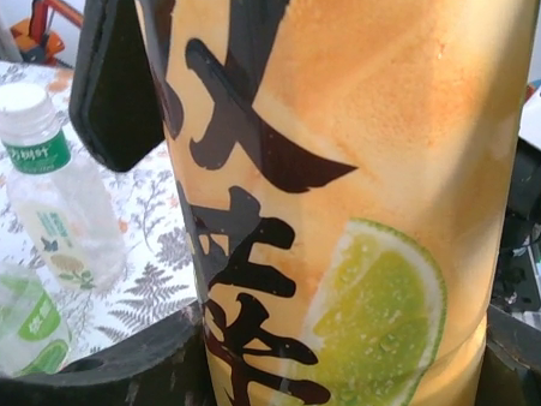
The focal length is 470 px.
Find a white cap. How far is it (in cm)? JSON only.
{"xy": [19, 108], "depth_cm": 32.0}
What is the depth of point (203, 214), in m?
0.069
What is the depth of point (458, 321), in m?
0.076
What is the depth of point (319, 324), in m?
0.068
